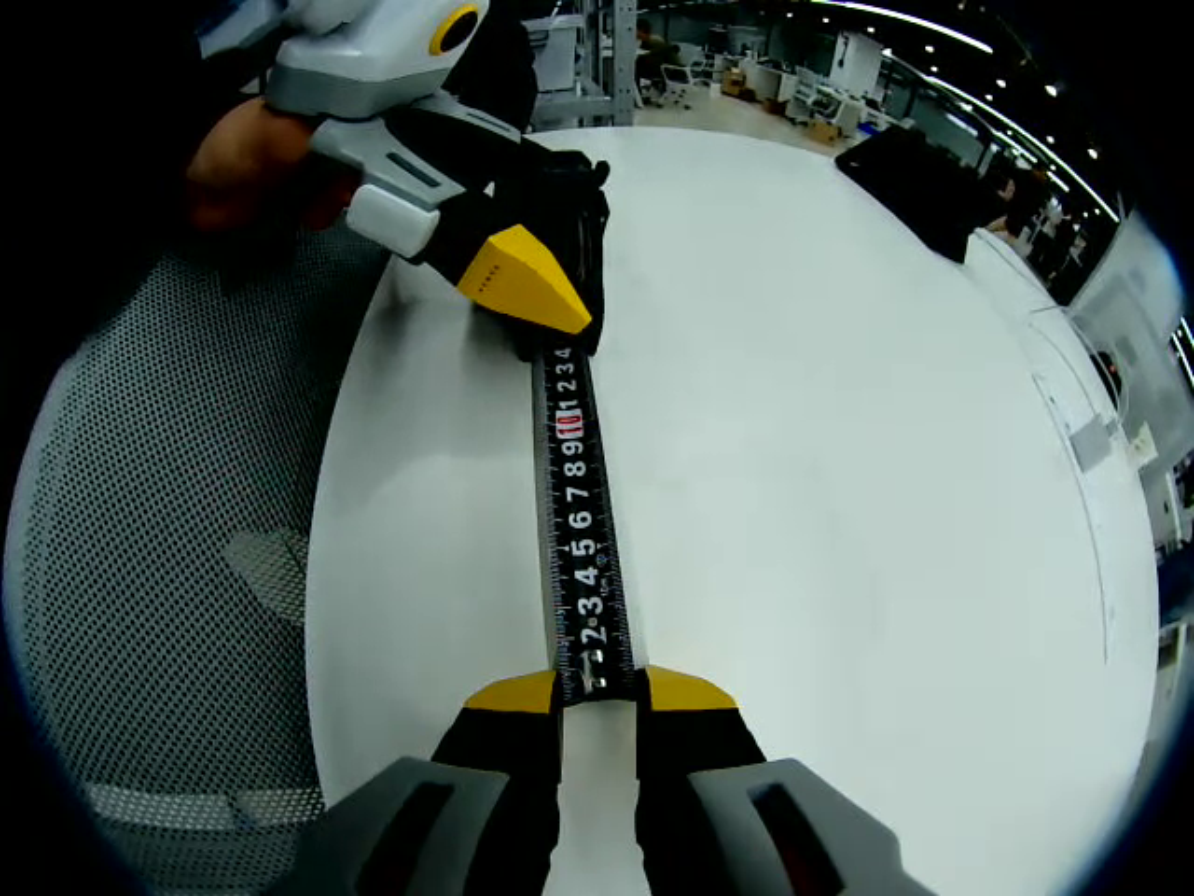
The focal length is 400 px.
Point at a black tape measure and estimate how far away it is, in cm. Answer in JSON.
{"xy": [594, 663], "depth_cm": 10.7}
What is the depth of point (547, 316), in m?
0.143
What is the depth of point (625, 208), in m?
0.229
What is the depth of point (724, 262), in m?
0.203
